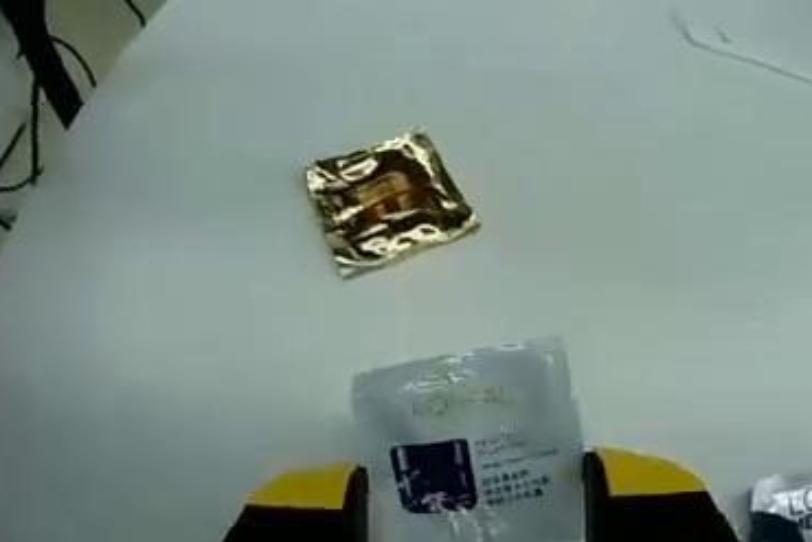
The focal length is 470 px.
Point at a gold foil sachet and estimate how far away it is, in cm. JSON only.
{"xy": [389, 202], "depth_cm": 20.7}
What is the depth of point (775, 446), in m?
0.17
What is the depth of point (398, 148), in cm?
22.5
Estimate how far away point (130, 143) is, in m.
0.21
